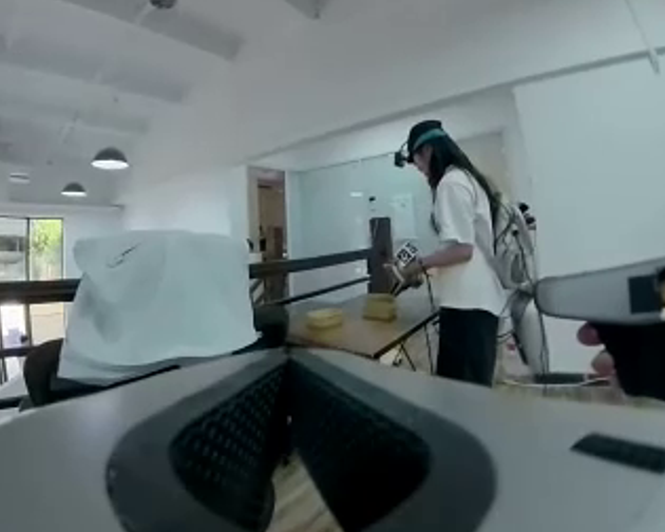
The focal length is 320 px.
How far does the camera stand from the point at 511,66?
2032mm

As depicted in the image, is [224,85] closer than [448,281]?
No

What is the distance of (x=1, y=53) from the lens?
2.264 metres

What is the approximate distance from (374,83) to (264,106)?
1.596 metres

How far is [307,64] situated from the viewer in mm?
3149

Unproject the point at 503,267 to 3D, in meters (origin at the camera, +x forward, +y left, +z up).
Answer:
(1.491, -0.814, -0.029)

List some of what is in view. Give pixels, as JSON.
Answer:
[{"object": "white cloth garment", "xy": [167, 300]}]

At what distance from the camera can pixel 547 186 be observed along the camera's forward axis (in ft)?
7.154

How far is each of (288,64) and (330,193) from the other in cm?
267.7

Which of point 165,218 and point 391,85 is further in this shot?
point 165,218

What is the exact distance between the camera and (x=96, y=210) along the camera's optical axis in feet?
21.469

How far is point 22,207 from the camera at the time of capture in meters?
5.168

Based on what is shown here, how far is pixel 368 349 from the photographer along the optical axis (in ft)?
4.153

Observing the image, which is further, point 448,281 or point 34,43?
point 34,43

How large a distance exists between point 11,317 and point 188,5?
894.6 cm

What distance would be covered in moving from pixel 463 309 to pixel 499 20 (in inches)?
90.79

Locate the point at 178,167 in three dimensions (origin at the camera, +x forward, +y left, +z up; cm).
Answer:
(510.0, 275.6, 169.4)

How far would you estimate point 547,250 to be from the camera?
7.499ft
